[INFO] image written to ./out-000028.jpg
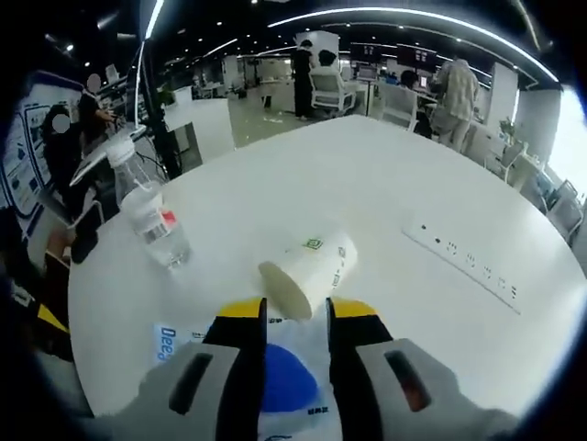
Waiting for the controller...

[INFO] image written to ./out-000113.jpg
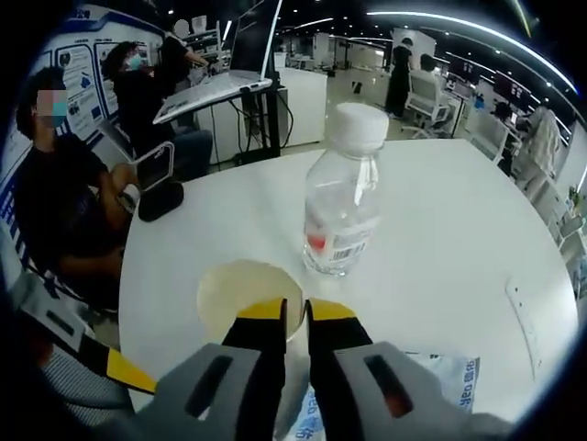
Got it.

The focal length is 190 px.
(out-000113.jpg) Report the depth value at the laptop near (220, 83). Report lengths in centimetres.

38.2

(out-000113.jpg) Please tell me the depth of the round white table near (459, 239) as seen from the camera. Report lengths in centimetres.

23.5

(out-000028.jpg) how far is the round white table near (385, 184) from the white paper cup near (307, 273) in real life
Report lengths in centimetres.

28.5

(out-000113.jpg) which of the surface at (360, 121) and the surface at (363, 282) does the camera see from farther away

surface at (363, 282)

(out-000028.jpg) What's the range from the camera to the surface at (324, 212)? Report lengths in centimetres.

29.3

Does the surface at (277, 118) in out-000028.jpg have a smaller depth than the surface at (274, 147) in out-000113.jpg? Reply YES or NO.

NO

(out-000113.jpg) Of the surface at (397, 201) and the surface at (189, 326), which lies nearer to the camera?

surface at (189, 326)

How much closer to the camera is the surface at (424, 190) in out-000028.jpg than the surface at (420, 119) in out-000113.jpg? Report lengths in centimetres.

172.0

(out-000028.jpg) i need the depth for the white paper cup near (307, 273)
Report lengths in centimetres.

14.6

